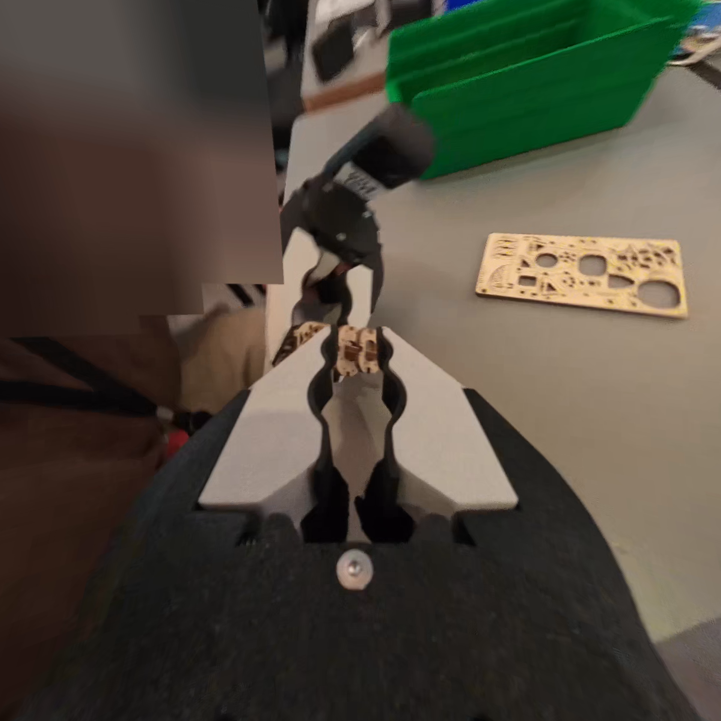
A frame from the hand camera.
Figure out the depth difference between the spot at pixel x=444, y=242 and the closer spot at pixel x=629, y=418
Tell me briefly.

13.1 cm.

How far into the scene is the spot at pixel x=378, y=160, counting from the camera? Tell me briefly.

20.9 cm from the camera.

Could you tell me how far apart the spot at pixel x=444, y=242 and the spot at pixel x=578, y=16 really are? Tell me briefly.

41.2 cm

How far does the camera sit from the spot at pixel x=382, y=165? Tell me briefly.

I'd estimate 21.3 cm.

